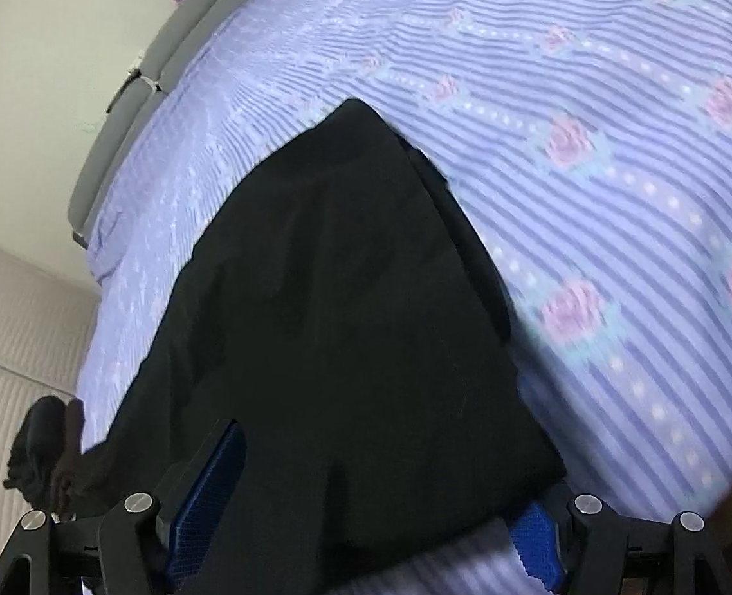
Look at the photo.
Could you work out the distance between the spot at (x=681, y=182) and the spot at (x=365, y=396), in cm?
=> Just about 13.4 cm.
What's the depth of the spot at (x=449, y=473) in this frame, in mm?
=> Around 106 mm.
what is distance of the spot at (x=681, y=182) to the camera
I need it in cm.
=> Approximately 9.5 cm.
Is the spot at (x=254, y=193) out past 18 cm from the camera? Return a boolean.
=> true
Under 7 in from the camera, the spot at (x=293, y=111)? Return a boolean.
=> false
